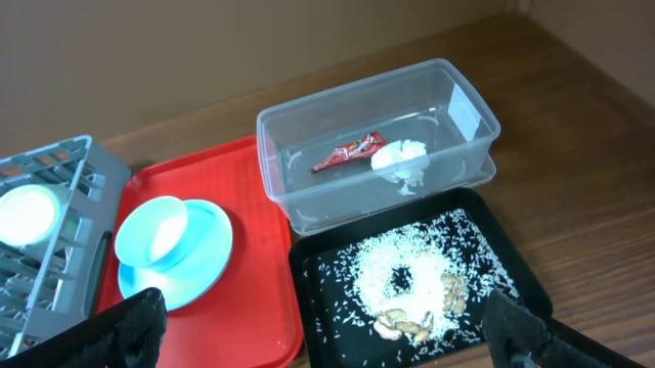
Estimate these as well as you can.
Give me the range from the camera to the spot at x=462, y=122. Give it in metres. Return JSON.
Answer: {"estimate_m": 0.511}
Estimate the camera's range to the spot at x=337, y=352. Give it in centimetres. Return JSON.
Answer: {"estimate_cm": 39.6}
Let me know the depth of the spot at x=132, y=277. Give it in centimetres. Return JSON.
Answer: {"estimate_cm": 50.7}
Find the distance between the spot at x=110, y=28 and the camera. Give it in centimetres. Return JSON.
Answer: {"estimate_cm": 57.8}
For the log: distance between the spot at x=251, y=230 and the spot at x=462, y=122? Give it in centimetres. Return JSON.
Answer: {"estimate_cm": 36.8}
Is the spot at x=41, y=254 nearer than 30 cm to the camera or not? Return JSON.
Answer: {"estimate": false}
